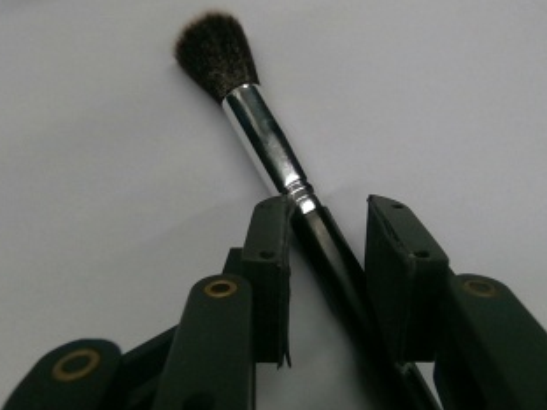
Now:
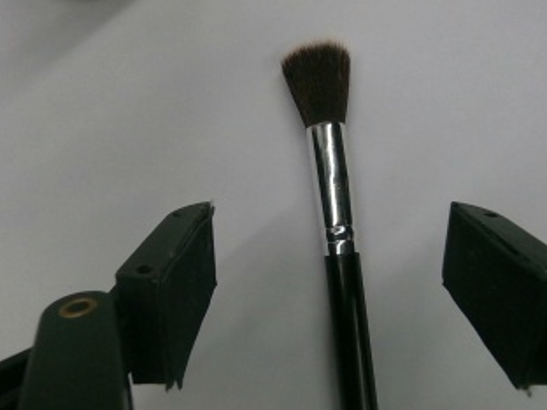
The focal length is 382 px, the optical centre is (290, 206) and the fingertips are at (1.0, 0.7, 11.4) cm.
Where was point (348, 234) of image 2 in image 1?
[308, 189]
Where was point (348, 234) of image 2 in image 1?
[308, 189]
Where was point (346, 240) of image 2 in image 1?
[308, 196]
